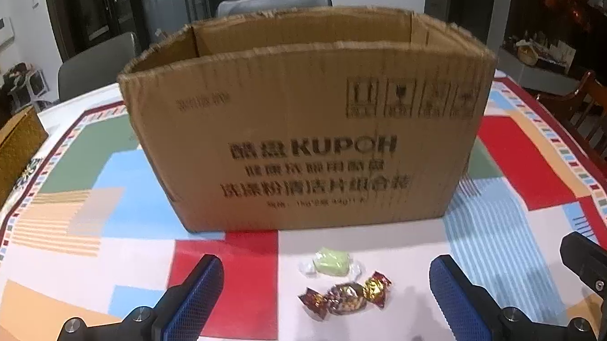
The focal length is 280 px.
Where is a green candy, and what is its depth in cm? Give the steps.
Position in the image: (328, 262)
Edge pixels: (314, 259), (349, 266)
Size in pixels = √((349 − 314)² + (266 − 259)²) = 36 px
Physical size ≈ 2.7 cm
Distance from the camera = focal length × physical size / size in pixels = 280 × 2.7 / 36 = 21.0 cm
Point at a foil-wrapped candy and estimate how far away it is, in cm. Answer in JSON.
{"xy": [343, 299], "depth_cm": 17.2}
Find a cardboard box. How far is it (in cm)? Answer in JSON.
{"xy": [316, 116], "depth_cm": 15.0}
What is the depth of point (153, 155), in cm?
16.0
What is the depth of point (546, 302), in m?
0.166
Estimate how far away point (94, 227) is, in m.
0.228
